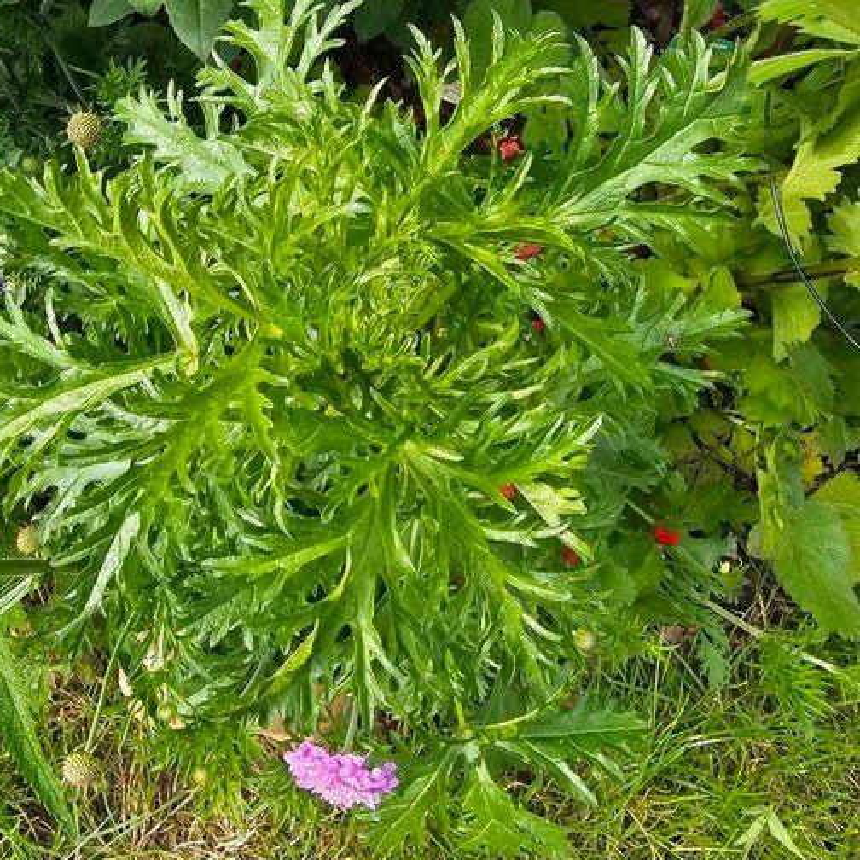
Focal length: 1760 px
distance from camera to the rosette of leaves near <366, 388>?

Around 0.741 metres.

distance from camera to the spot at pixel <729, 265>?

Around 0.990 metres.

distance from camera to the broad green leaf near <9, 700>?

Around 0.636 metres.

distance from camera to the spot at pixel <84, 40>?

Around 1.067 metres.

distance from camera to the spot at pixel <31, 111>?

Around 1.062 metres.

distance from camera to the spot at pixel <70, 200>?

Around 0.685 metres.

